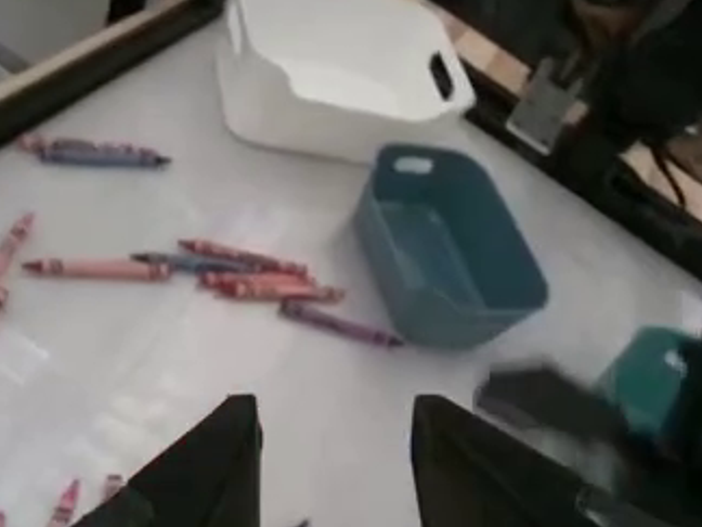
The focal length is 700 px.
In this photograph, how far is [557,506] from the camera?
7.2 cm

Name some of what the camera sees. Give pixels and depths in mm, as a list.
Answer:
- small blue-teal tray (451, 248): 588 mm

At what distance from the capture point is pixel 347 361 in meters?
0.47

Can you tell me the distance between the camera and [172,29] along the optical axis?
59.7cm

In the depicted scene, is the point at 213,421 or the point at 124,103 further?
the point at 124,103

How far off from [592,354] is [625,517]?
552 mm

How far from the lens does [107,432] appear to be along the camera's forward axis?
0.36 m

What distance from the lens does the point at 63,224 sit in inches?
17.06

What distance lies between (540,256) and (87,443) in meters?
0.44

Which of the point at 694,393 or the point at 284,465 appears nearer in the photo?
the point at 694,393

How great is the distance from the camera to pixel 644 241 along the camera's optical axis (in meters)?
0.75

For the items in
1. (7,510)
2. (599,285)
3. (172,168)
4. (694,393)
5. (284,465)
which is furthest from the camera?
(599,285)

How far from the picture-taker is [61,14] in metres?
1.85

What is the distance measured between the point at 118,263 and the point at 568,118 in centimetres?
50.8

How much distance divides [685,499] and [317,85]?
501 millimetres

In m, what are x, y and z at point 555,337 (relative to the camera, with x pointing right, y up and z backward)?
(0.164, -0.061, -0.588)

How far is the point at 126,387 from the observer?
38.2 cm

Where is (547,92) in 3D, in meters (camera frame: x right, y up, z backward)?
(0.198, 0.174, -0.758)
